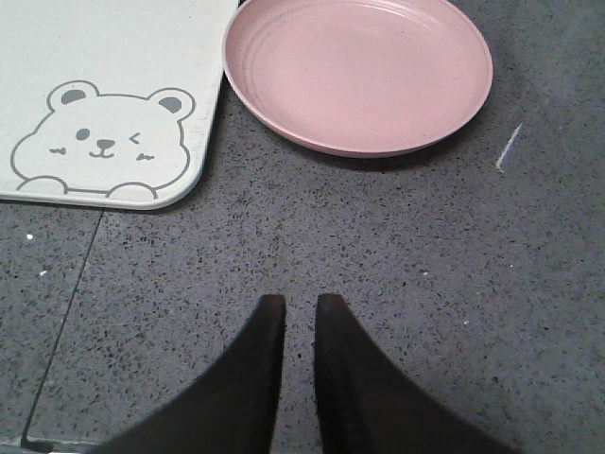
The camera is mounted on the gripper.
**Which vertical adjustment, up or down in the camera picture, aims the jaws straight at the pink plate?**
up

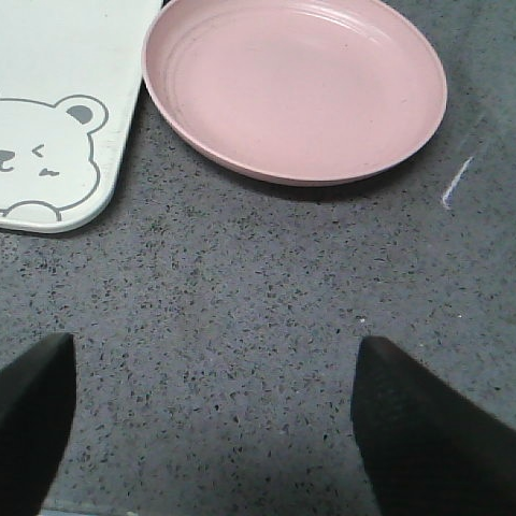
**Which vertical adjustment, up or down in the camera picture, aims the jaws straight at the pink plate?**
up

